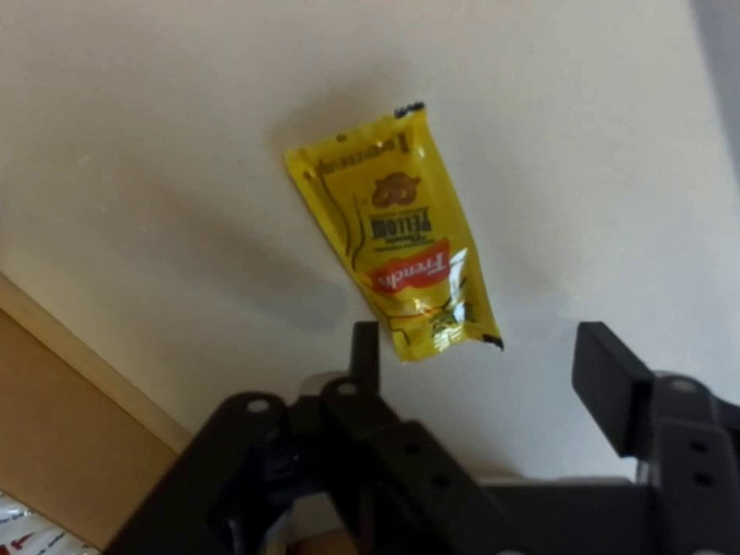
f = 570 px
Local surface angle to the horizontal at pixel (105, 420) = 88°
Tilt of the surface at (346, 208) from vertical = 80°
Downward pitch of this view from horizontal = 53°
